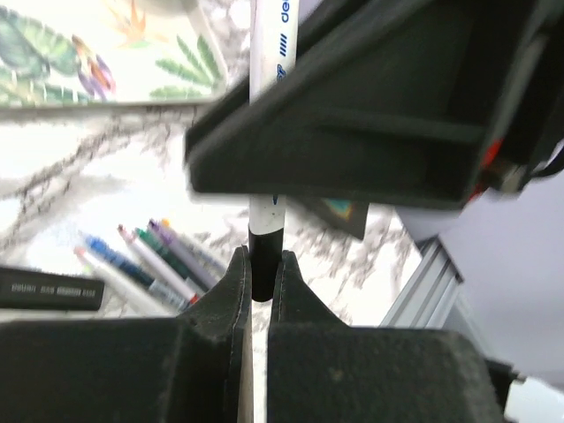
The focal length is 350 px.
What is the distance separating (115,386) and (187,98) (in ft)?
1.16

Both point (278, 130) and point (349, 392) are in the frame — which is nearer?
point (349, 392)

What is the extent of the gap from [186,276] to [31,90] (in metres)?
0.19

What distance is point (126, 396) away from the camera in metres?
0.03

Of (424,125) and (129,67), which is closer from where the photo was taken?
(424,125)

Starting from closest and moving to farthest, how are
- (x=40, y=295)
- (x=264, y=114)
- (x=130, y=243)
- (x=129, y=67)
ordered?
(x=264, y=114) < (x=40, y=295) < (x=130, y=243) < (x=129, y=67)

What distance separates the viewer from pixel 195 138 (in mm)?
105

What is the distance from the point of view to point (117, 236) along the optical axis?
0.28 metres

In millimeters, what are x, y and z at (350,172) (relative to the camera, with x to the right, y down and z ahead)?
(20, -11, 102)

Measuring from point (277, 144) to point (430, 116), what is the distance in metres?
0.05

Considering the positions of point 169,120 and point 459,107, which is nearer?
point 459,107

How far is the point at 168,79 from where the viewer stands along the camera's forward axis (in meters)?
0.35

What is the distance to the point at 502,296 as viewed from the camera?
539 millimetres

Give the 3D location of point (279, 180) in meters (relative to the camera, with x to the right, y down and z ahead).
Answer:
(-0.001, -0.009, 0.097)

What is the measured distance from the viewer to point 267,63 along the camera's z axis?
0.304ft

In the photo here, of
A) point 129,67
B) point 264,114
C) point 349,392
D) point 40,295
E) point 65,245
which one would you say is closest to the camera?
point 349,392

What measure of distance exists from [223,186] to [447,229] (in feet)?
1.78

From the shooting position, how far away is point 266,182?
9.6 cm

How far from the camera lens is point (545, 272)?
1.603 feet

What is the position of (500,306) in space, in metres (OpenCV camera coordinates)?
(0.353, 0.154, 0.548)

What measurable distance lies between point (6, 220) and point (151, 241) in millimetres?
97

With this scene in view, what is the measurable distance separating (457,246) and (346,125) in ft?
1.77

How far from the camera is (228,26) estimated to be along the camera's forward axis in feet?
1.44
